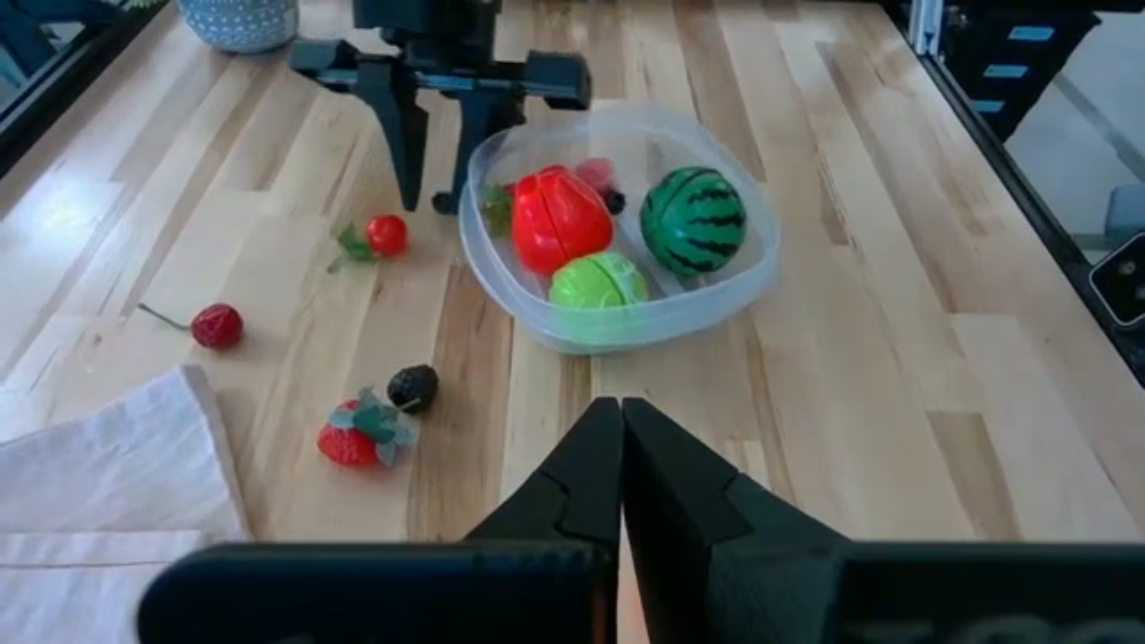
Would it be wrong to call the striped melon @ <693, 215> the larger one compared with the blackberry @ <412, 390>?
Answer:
No
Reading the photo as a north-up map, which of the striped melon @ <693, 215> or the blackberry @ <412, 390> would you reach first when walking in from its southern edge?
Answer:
The blackberry
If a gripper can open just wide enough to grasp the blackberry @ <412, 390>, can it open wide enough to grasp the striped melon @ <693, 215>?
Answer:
No
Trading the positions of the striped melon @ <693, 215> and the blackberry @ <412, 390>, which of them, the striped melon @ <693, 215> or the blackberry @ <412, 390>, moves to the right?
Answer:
The blackberry
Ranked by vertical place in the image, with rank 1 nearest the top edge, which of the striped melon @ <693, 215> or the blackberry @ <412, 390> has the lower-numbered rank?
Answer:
The striped melon
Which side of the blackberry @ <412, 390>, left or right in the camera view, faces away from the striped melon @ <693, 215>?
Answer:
Left
